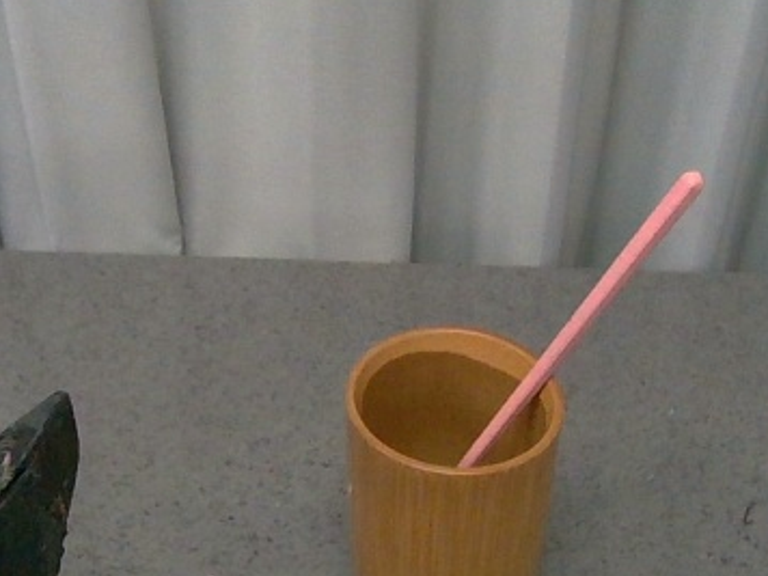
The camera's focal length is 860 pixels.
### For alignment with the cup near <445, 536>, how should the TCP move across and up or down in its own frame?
3 centimetres right, 18 centimetres down

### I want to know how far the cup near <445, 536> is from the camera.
31 centimetres

